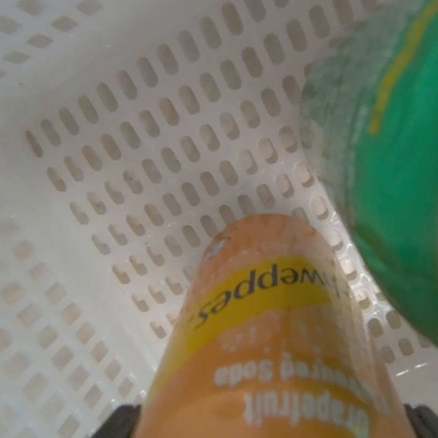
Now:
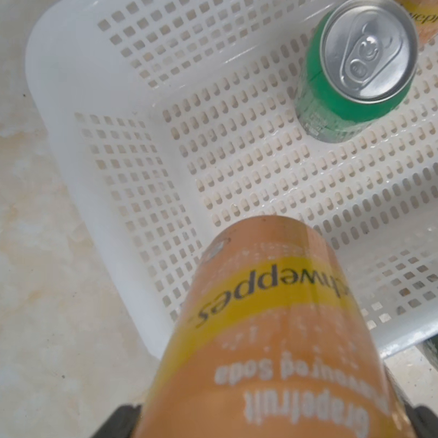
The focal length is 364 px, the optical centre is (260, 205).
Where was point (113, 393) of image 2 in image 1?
out of view
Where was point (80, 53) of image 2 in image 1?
out of view
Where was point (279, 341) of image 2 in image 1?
moved
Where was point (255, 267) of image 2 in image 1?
moved
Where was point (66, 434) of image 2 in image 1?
out of view
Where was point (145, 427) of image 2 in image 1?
on the gripper
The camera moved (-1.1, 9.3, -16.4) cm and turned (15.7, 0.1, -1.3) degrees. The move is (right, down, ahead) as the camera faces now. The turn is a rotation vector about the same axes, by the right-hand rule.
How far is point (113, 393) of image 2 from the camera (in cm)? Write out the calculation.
In image 1: out of view, so can't triangulate
Estimated depth ≈ 33.6 cm
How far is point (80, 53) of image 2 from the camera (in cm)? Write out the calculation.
In image 1: out of view, so can't triangulate
Estimated depth ≈ 23.2 cm
